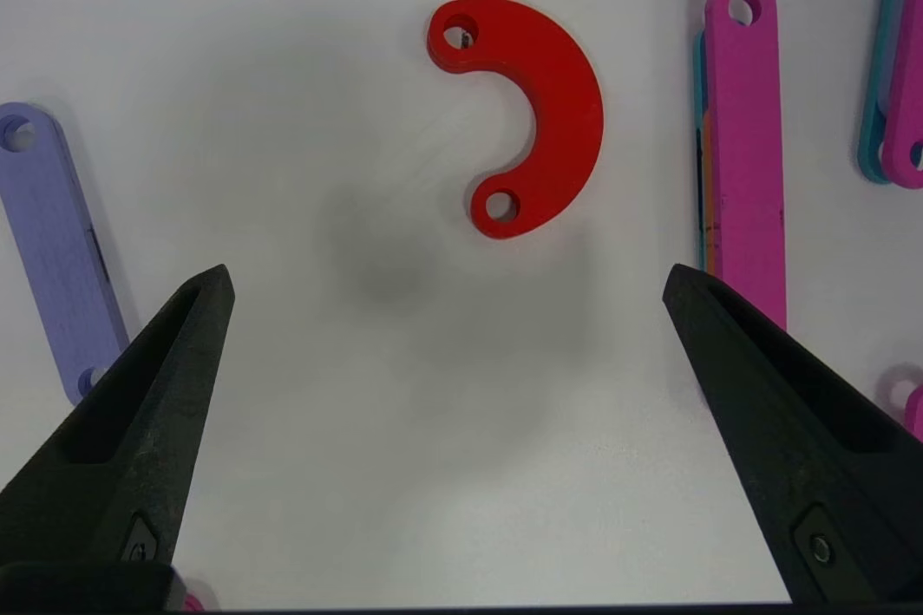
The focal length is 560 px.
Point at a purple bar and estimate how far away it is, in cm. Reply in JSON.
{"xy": [56, 251], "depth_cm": 15.1}
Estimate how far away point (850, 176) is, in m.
0.173
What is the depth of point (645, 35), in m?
0.168
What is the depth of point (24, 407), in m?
0.159
